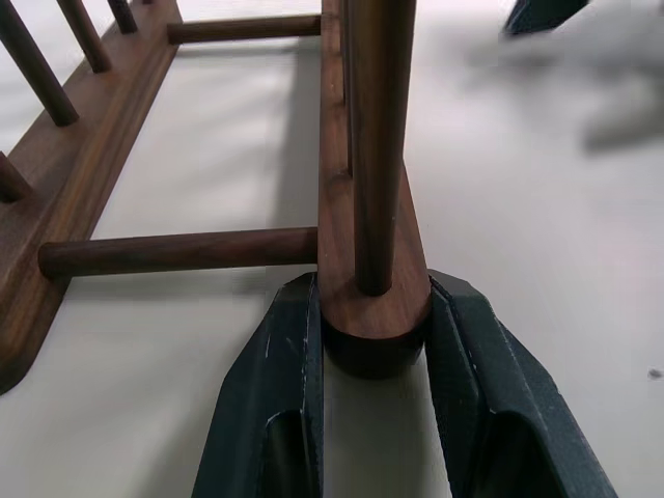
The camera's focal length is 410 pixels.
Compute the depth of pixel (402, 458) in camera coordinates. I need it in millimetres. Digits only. 87
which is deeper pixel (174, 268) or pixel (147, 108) pixel (147, 108)
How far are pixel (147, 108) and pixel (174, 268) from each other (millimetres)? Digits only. 107
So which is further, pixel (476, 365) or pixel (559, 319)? pixel (559, 319)
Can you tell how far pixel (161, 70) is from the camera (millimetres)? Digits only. 197
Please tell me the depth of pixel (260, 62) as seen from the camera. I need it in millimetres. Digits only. 208
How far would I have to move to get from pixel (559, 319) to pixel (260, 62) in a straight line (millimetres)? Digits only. 180
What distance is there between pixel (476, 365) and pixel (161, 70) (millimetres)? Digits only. 201
